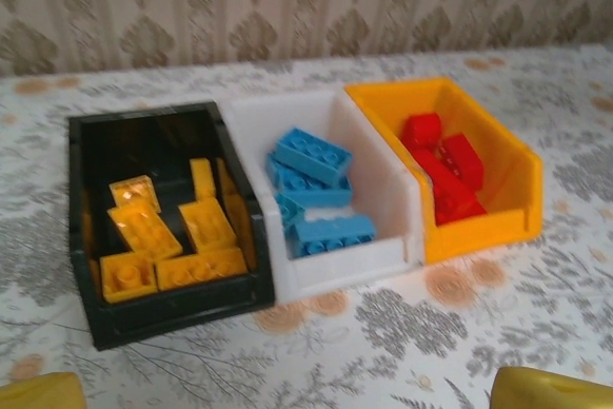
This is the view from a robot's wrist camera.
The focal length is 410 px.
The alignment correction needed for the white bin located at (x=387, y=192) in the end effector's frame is 8 centimeters right and 4 centimeters down.
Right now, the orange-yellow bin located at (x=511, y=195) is 34 centimeters from the gripper tips.
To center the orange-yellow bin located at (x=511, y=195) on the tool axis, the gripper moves 20 centimeters right and 5 centimeters down.
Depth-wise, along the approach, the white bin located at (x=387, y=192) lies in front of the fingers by 24 centimeters.
